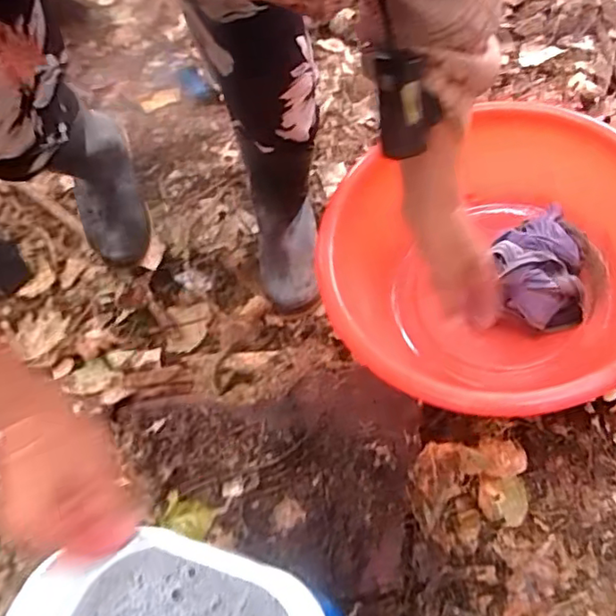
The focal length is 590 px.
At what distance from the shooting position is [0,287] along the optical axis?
441 millimetres

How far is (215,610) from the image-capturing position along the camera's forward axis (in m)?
0.59

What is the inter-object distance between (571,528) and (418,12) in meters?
0.62

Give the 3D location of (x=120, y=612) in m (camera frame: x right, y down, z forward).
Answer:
(-0.145, 0.252, 0.598)

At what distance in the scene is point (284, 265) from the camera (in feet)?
3.17

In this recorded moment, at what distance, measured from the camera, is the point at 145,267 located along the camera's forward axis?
41.27 inches

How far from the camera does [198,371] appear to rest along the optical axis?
3.024 feet

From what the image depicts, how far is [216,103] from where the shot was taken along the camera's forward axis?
1.24 metres

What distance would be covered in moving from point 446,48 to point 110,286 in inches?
31.35

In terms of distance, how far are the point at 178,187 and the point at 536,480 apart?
31.10 inches

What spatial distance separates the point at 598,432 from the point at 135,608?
1.770 ft

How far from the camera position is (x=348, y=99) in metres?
1.18

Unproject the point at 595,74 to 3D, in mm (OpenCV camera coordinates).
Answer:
(551, -450, 999)

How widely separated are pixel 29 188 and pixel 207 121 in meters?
0.32

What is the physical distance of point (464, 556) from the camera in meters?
0.71

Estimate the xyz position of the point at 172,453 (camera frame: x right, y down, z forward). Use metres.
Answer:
(-0.153, 0.172, 0.840)

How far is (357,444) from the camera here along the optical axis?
0.79m

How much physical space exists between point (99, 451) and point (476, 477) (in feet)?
1.48
